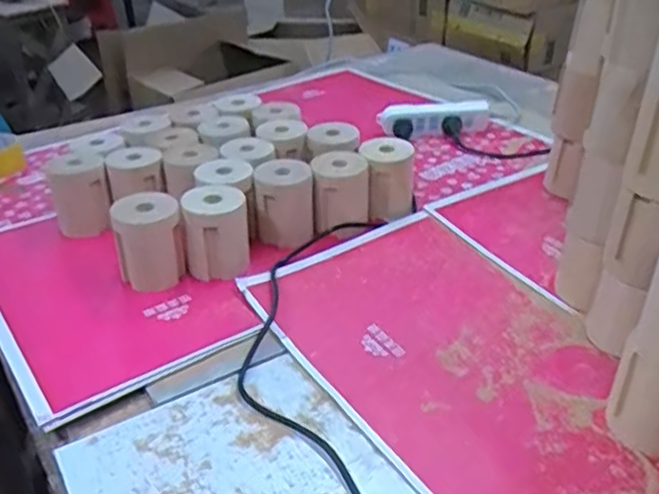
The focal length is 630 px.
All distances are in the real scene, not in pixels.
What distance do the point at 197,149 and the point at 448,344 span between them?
478 millimetres

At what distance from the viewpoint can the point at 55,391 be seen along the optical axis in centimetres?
104.7

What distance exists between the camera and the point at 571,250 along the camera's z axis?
0.749 meters

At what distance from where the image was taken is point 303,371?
68.7 centimetres

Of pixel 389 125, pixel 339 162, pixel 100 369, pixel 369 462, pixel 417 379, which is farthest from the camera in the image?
pixel 389 125

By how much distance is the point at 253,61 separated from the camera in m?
1.951

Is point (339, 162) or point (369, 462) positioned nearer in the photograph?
point (369, 462)

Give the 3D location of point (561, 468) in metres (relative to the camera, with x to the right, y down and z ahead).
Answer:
(0.212, 0.202, 0.580)

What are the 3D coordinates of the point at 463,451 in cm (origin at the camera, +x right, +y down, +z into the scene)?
(12.6, 19.2, 59.6)

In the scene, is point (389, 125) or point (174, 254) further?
point (389, 125)

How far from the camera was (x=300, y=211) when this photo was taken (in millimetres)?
850

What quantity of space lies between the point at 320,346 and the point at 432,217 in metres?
0.297

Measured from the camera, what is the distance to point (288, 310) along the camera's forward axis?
75.0cm

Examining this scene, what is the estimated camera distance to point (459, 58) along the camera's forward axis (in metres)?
1.558

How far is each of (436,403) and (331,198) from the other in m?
0.322

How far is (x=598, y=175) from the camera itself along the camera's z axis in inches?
26.41

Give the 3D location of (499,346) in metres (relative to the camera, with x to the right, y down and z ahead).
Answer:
(0.191, 0.111, 0.713)

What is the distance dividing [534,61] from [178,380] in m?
2.212

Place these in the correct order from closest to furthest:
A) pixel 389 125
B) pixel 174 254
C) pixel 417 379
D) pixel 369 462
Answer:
pixel 369 462, pixel 417 379, pixel 174 254, pixel 389 125

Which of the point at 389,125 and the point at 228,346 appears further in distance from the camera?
the point at 389,125

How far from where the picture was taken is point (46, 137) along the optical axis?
123.6cm

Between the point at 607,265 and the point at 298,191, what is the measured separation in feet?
1.265

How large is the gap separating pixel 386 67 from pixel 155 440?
1.150 metres
